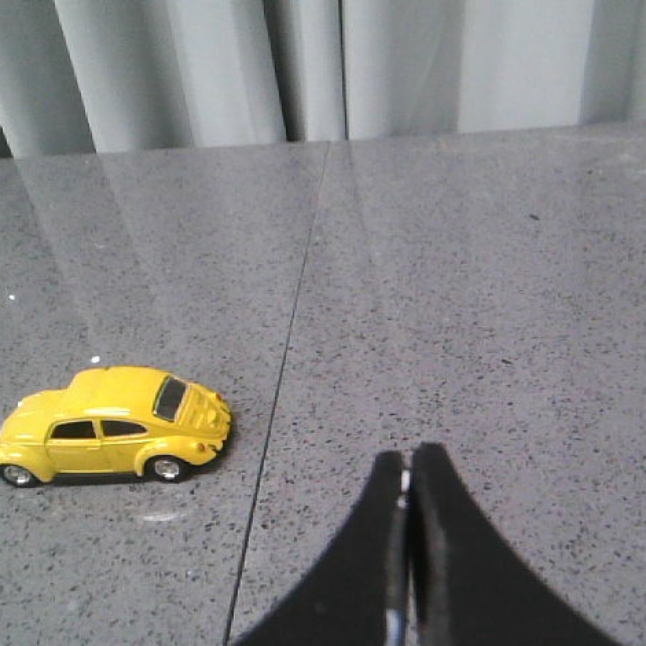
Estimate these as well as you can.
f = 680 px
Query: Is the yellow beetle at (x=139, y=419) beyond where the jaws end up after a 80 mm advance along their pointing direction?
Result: yes
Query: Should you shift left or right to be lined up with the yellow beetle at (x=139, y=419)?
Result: left
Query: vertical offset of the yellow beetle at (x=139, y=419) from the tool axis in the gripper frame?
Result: down 77 mm
